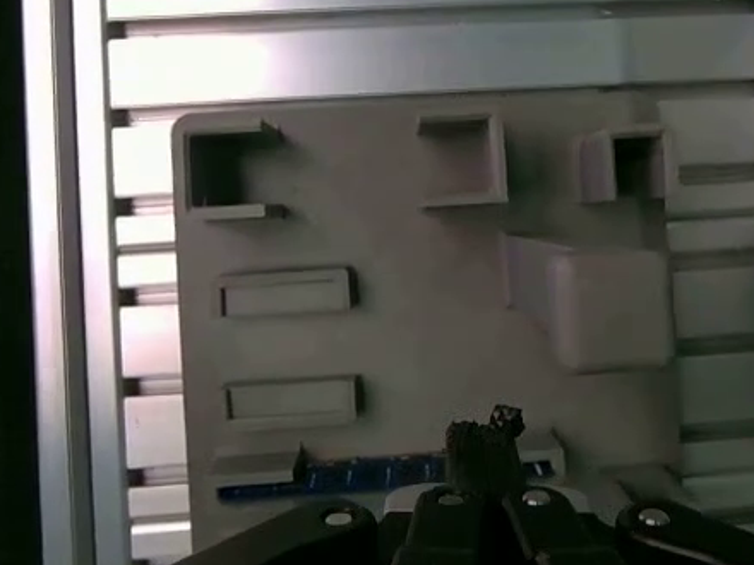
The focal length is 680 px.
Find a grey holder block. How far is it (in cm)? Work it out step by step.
Location: (598, 300)
Edges: (589, 250), (589, 372)
Size in pixels = 372 - 250 = 122 px
True size ≈ 2.9 cm
Depth = focal length * true size / size in pixels = 680 * 2.9 / 122 = 16.2 cm
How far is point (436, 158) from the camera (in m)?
0.30
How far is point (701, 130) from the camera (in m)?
0.32
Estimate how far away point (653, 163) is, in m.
0.28
